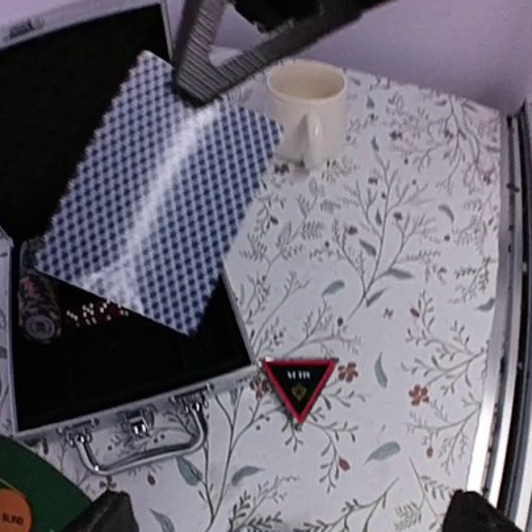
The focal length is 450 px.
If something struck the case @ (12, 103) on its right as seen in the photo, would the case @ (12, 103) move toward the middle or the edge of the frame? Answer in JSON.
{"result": "the edge"}
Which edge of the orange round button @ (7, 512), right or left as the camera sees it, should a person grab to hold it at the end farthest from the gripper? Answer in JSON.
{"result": "left"}
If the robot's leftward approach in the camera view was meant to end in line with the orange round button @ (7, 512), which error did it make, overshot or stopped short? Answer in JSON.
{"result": "stopped short"}
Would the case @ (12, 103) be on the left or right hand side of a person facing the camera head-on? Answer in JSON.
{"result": "right"}
